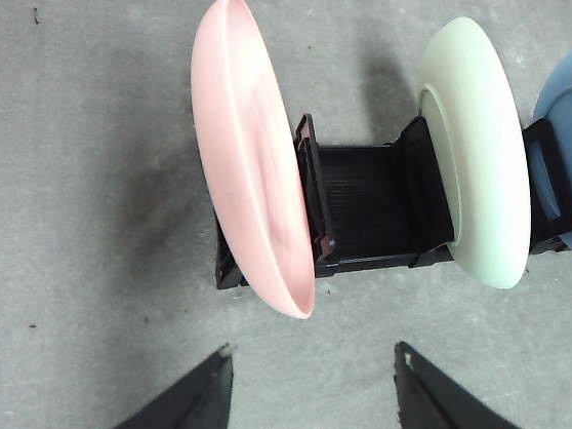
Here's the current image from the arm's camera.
Depth reading at the pink plate at [240, 117]? In cm, please. Round it. 21 centimeters
up or down in the cam view to aim at the pink plate at [240, 117] up
For alignment with the pink plate at [240, 117], what lateral step should the arm take? In cm, please. Round it. left by 3 centimeters
